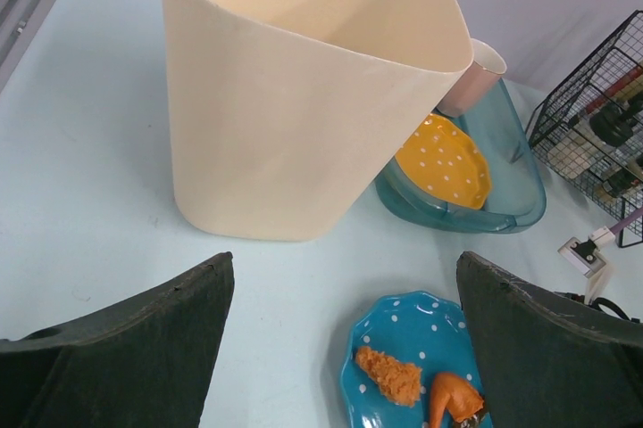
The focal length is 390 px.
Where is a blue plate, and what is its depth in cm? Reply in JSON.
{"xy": [413, 327], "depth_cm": 42.8}
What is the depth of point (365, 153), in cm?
29.9
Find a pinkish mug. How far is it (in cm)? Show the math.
Pixel: (486, 70)
Edges: (457, 116), (492, 48)
Size in pixels = sqrt((492 - 457)**2 + (116 - 48)**2) = 76 px
Real size ~ 12.0 cm
Distance from the camera = focal length * real size / size in pixels = 390 * 12.0 / 76 = 61.6 cm
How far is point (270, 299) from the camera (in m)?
0.394
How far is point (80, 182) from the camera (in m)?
0.383
